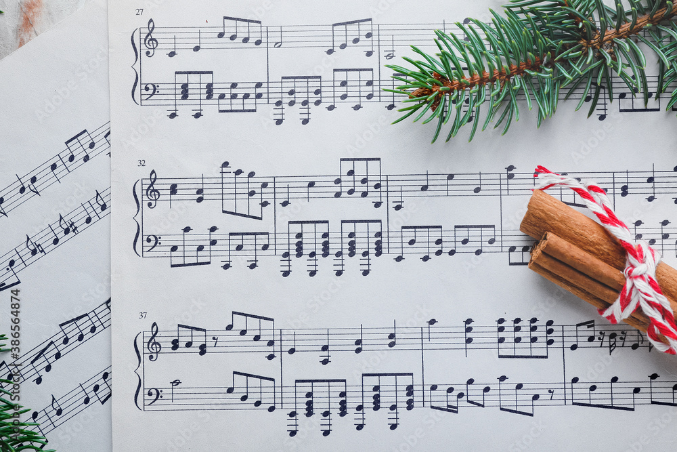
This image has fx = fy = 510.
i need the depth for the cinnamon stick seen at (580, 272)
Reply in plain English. From the viewpoint of this photo, the cinnamon stick seen at (580, 272) is 141 mm away.
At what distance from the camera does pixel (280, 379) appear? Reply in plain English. Measured from the camera, pixel (280, 379) is 152 mm away.
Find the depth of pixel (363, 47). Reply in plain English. Relative to the camera, pixel (363, 47) sits at a depth of 153 mm.
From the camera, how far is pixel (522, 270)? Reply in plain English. From where the picture was taken, pixel (522, 270) is about 152 mm away.
